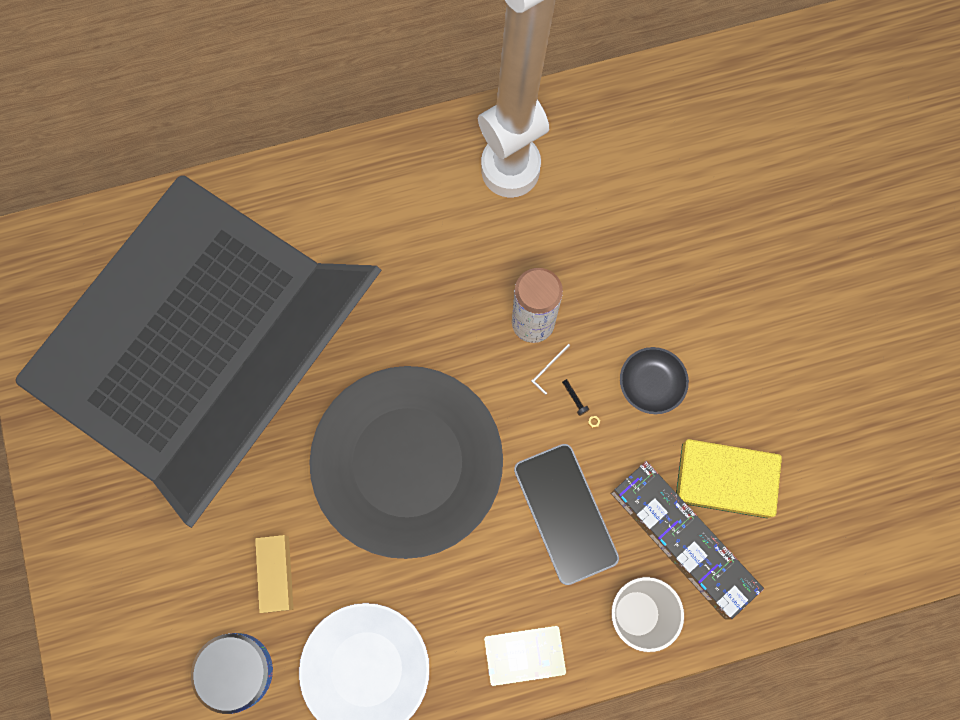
[request] distance from camera to the cup at <647, 614> in mm? Write numbers in words.
[reply] One thousand one hundred thirty-six millimetres.
[request] point <518, 219> further than 1800 millimetres from cam
Answer yes or no.
[reply] No.
[request] Please tell me the depth of the sponge at <729, 478> as seen from the camera. Report lengths in mm. Write numbers in words.
[reply] One thousand one hundred forty-eight millimetres.
[request] What's the depth to the phone at <566, 514> in mm? Write numbers in words.
[reply] One thousand one hundred fifty-nine millimetres.
